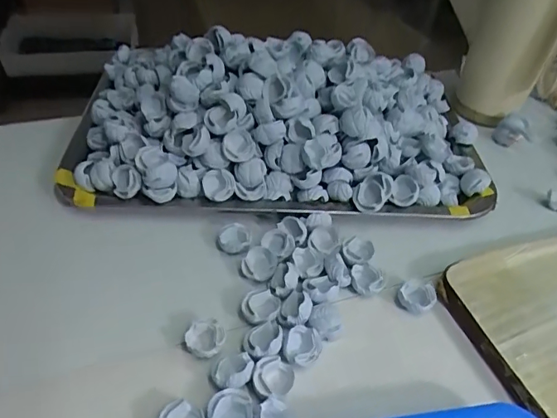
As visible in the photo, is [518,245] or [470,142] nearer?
[518,245]

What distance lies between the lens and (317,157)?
362mm

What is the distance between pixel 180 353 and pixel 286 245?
10.5 centimetres

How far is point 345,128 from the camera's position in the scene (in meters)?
0.377

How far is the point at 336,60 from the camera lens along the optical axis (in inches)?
16.29

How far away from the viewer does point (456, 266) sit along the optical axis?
0.343m

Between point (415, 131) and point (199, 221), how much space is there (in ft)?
0.635

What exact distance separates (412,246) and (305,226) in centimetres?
8.3

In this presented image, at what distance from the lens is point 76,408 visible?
10.28 inches

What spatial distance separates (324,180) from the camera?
37.9cm

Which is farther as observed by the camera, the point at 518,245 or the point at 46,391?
the point at 518,245

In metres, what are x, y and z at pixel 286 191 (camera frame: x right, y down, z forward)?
(0.006, -0.013, 0.380)

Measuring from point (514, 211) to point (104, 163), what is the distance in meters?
0.334

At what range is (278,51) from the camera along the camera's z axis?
41.5 cm

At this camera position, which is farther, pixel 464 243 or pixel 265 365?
pixel 464 243

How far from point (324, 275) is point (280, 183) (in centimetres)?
8.3

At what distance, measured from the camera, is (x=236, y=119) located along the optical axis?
1.191 ft

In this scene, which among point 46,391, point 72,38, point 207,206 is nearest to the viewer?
point 46,391

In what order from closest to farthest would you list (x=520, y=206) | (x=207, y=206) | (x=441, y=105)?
(x=207, y=206) → (x=520, y=206) → (x=441, y=105)

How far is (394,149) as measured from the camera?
1.292ft

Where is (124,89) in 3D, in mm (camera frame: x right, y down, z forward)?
(-136, -105, 430)

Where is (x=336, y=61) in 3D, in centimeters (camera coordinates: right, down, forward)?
(4.9, -12.5, 41.4)

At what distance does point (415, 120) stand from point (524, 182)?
0.132 meters
